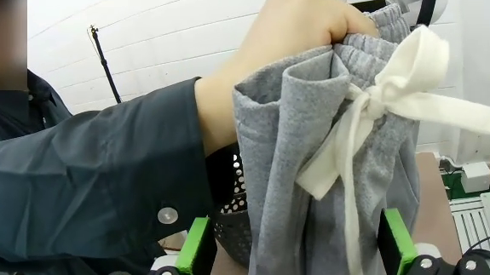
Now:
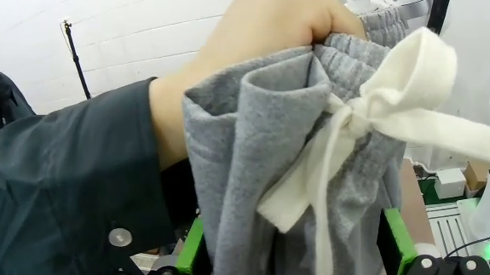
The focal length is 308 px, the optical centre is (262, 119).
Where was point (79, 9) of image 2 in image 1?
[105, 14]
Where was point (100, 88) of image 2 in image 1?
[130, 90]
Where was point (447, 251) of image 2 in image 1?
[470, 244]
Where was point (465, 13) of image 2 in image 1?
[486, 5]
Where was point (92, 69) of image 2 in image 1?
[121, 72]
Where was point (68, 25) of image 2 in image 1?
[95, 30]
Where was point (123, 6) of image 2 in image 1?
[149, 9]
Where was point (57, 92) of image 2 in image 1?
[86, 95]
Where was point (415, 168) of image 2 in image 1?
[441, 162]
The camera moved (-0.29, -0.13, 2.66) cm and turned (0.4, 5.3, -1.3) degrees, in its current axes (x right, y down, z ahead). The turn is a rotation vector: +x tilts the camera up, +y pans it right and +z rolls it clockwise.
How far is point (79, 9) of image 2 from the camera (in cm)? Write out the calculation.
Same point in image 1: (105, 14)
Lens distortion: too large to triangulate
Depth by eye: about 174.8 cm
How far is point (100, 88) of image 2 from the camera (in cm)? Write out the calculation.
Same point in image 1: (130, 90)
Lens distortion: too large to triangulate
Depth by eye: about 202.4 cm
